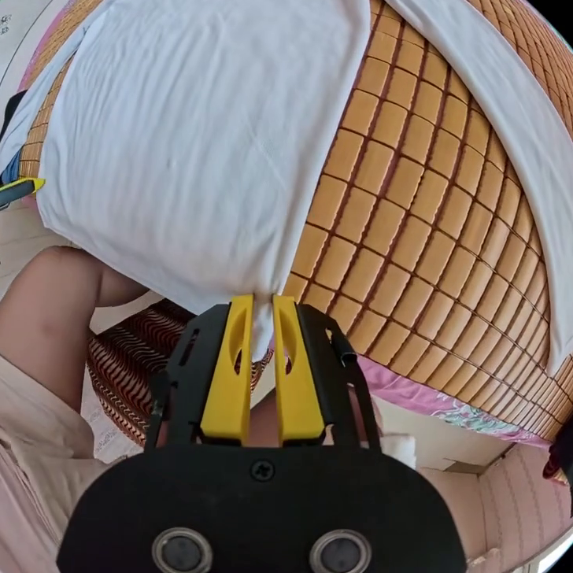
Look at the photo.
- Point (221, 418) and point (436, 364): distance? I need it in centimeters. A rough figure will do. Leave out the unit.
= 21
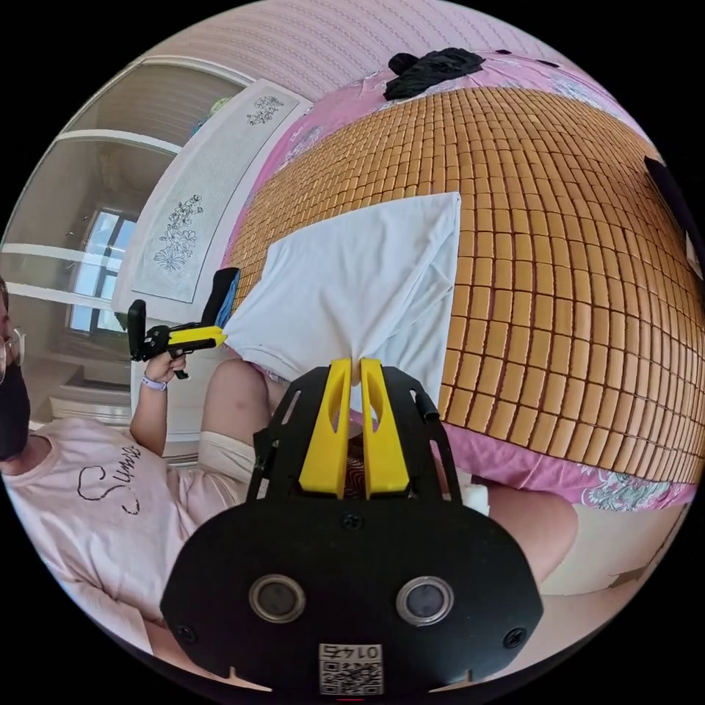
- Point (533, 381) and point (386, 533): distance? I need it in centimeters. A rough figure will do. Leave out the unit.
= 23
